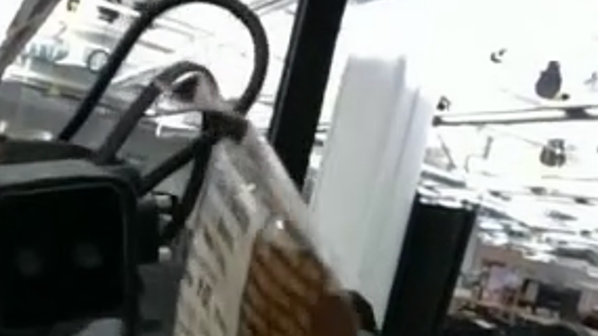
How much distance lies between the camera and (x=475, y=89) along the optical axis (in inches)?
193.28

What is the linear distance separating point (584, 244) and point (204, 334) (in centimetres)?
516.3

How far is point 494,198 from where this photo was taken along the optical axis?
194.99 inches

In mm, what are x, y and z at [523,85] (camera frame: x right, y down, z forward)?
(1417, -523, 4853)

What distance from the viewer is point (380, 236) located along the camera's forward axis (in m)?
4.531

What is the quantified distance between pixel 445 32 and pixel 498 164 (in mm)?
954

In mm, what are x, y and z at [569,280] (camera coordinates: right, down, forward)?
(1748, 757, 4868)

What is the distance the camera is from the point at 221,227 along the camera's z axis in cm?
10.0

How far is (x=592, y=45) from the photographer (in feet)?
15.282

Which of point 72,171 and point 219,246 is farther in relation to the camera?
point 72,171

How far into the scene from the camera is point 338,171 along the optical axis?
4.556 m

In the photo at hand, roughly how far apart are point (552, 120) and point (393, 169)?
3.589ft

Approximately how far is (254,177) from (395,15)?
15.016 feet

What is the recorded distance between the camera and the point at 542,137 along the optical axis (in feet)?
15.956

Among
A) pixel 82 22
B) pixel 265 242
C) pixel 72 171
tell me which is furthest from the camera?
pixel 82 22

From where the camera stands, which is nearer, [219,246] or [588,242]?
[219,246]

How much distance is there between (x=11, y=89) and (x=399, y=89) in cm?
253.4

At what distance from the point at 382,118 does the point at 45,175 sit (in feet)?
14.293

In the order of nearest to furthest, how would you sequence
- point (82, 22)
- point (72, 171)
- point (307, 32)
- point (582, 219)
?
1. point (72, 171)
2. point (307, 32)
3. point (82, 22)
4. point (582, 219)

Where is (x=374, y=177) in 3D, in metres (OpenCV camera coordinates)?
(0.452, 0.068, 4.489)

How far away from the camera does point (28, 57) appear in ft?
14.490

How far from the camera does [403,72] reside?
4509mm

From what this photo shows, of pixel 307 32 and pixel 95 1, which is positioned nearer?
pixel 307 32
